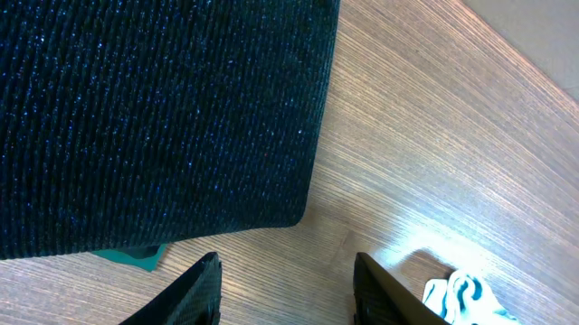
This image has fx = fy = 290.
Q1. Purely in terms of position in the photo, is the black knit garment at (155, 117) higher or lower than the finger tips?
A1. higher

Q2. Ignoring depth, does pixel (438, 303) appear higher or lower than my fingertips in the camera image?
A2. lower

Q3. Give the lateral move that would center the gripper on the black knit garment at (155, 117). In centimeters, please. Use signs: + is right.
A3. -4.9

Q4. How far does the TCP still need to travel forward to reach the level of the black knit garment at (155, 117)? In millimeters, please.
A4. 34

